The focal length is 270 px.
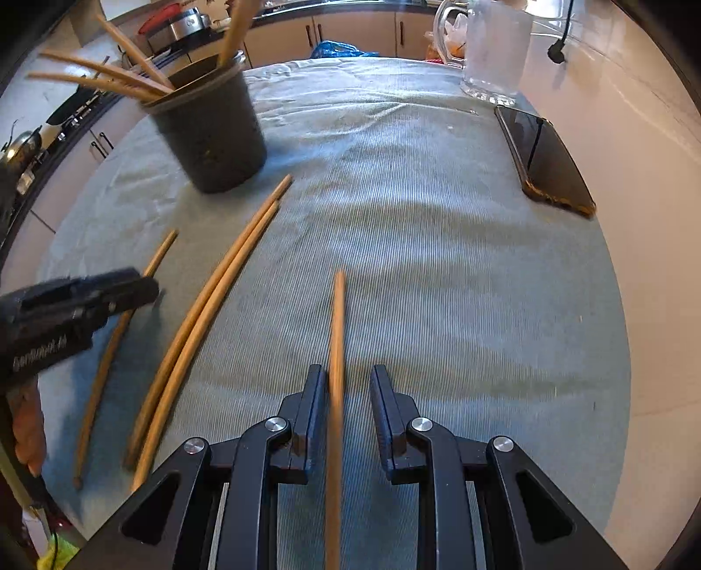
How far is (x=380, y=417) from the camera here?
8.9 cm

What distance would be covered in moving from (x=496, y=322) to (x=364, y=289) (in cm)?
7.7

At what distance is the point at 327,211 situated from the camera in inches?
6.69

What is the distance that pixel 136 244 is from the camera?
0.182 m

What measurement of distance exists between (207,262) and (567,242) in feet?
0.858

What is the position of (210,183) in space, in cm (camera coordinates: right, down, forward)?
(-10.9, -9.6, 18.1)

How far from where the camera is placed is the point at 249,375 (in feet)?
0.437

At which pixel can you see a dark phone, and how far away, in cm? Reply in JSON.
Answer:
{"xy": [547, 158], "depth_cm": 17.3}

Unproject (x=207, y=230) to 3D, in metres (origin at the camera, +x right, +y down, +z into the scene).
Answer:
(-0.102, -0.054, 0.176)

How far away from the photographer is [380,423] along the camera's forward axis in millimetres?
88

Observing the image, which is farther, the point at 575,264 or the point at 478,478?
the point at 575,264

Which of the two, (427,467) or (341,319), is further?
(341,319)

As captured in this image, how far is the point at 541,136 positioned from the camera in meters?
0.188

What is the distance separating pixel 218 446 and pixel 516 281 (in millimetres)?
172

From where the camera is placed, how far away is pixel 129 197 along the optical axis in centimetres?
21.5

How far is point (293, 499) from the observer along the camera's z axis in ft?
0.345

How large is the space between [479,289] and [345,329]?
0.079 m

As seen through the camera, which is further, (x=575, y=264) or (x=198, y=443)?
(x=575, y=264)

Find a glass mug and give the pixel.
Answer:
(490, 53)
